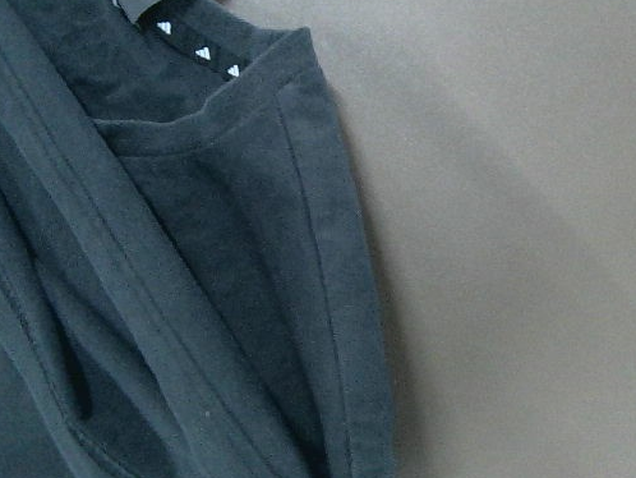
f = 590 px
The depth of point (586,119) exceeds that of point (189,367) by 1.1 inches.
